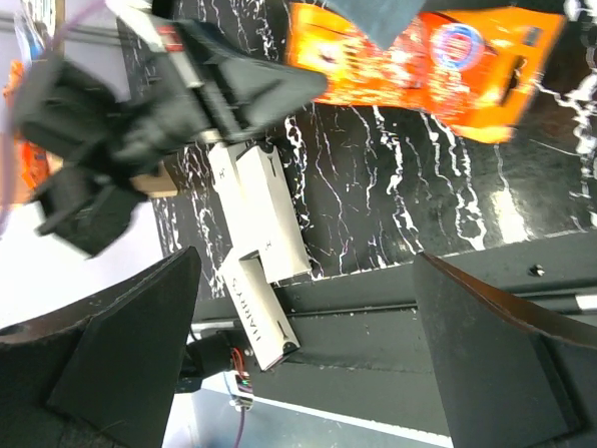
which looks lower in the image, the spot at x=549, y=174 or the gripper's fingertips the gripper's fingertips
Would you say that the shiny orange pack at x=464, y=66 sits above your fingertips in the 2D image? yes
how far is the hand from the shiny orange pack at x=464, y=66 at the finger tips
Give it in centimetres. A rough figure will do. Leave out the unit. 16
